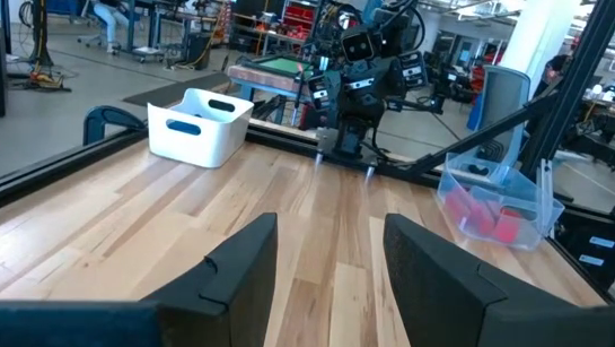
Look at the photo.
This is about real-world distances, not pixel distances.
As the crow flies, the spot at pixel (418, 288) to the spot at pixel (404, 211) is 54.2 centimetres.
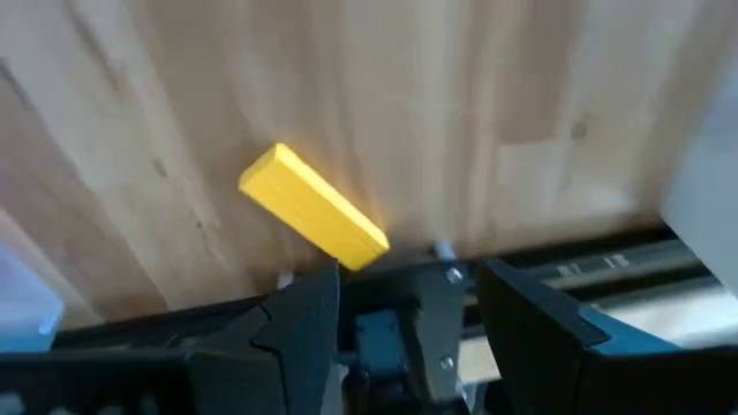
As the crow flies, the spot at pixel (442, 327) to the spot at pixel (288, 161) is 15.8 centimetres.
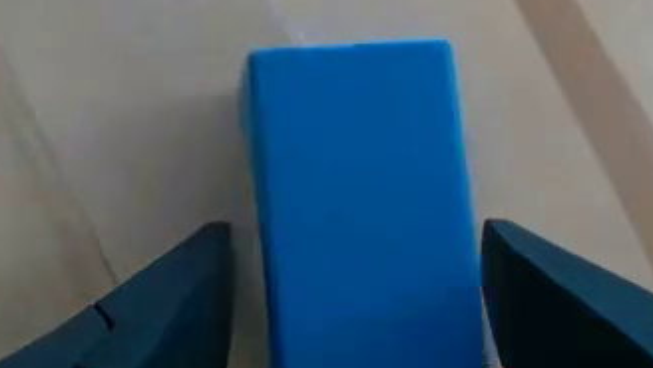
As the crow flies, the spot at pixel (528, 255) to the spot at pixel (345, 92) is 3.4 centimetres.
